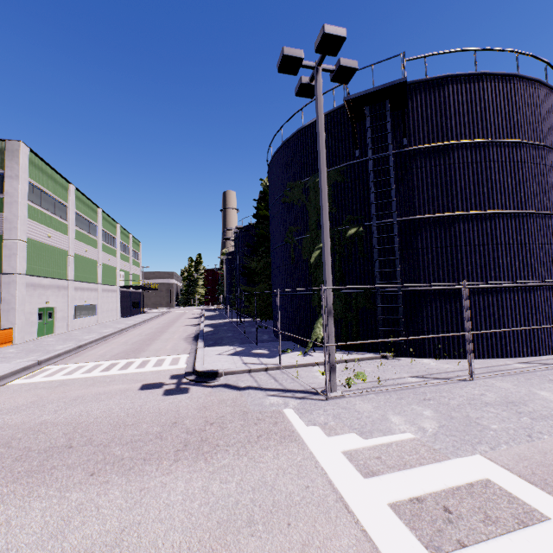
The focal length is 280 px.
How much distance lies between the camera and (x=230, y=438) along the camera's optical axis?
19.5 feet

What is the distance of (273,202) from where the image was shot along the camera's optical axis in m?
18.7

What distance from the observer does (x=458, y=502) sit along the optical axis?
3953 mm

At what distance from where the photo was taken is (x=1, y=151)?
20.5 metres

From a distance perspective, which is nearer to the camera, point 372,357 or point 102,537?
point 102,537

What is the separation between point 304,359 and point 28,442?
28.4ft

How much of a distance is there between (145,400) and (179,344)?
1022cm

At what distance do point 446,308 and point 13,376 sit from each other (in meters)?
18.2

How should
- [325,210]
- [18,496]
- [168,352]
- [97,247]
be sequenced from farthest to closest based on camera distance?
[97,247]
[168,352]
[325,210]
[18,496]

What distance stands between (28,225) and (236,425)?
82.7 ft

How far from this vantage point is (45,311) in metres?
24.2

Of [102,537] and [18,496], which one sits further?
[18,496]

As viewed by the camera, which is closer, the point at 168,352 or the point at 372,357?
the point at 372,357

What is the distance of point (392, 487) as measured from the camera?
4.29 m

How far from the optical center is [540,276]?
1173 centimetres

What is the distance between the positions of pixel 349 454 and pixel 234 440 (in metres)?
2.37

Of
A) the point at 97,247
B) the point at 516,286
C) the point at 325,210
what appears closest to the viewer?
the point at 325,210

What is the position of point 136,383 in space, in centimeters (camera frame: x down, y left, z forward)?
(390, 511, 1012)

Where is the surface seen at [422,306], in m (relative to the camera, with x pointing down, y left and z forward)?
(1.28, -6.23, 11.84)

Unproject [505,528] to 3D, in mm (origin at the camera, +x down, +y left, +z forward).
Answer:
(3190, -2906, 3502)

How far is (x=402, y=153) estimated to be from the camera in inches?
488

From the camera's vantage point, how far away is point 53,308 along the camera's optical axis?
83.4 ft

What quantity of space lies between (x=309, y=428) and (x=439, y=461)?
2547 millimetres
